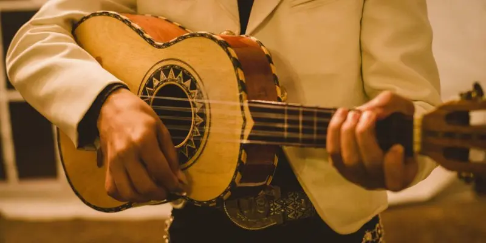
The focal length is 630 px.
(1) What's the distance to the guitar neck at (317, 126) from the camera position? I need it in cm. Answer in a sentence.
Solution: The depth is 80.0 cm.
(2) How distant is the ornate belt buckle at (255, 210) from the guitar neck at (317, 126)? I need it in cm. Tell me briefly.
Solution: Straight line: 19.9 cm.
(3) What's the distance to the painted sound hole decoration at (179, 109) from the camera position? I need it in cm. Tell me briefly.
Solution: 92.7 cm or so.
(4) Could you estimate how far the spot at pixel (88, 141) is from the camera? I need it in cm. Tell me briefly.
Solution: Maybe 94.9 cm.
